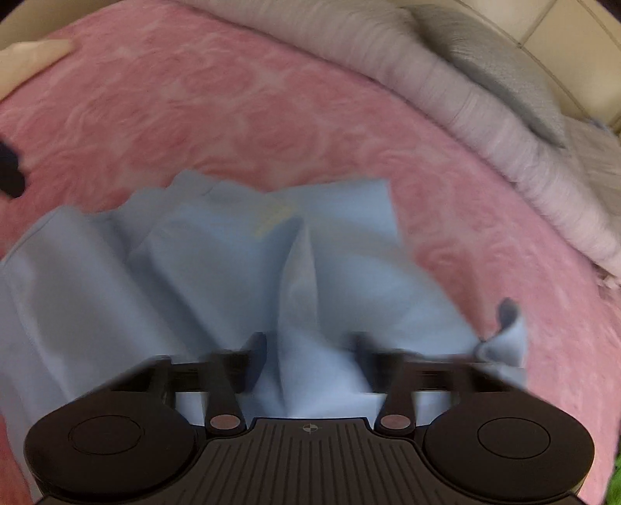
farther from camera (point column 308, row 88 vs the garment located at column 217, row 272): Point column 308, row 88.
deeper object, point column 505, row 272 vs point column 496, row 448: Point column 505, row 272.
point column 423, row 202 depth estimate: 28.8 cm.
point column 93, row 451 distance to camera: 3.9 cm.
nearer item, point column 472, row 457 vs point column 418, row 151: Point column 472, row 457.
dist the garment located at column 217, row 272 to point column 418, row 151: 29.5 cm.
